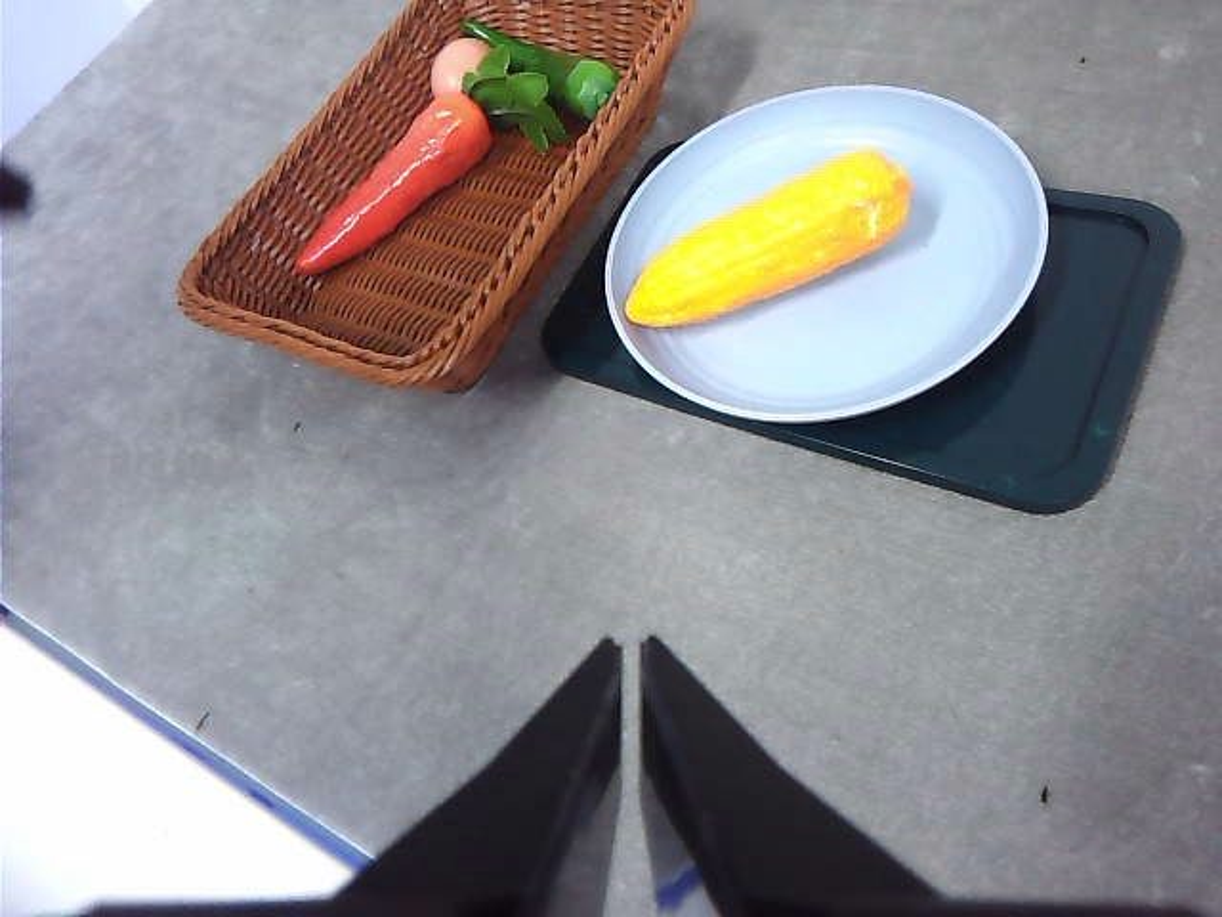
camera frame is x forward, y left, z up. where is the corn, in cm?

(37.8, -9.2, 10.7)

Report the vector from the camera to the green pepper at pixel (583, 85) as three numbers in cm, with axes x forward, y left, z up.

(44.9, 2.2, 19.3)

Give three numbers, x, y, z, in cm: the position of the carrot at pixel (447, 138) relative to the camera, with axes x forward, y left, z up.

(48.4, 10.0, 17.8)

